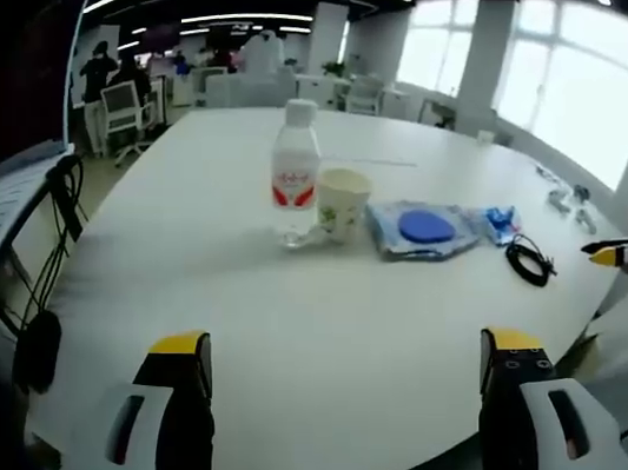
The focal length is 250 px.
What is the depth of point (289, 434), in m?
0.145
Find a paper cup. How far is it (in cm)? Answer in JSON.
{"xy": [338, 202], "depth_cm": 29.6}
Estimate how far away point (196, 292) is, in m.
0.235
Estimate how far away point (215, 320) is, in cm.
21.5
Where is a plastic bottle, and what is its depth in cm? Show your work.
Pixel: (296, 158)
Edge pixels: (273, 172), (318, 173)
Size in the image = √((318 - 273)² + (173 - 172)²) = 45 px
Actual size ≈ 4.8 cm
Distance from the camera = focal length · actual size / size in the image = 250 · 4.8 / 45 = 26.7 cm
